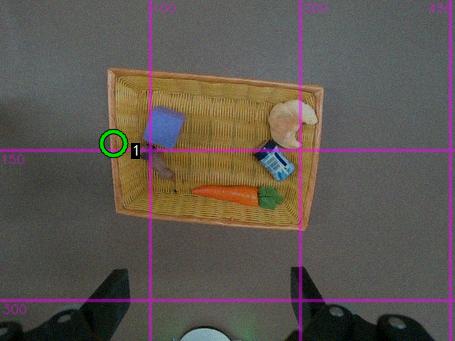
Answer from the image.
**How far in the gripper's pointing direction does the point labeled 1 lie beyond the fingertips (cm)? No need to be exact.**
37

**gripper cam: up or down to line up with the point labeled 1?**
up

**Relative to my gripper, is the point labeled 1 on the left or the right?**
left

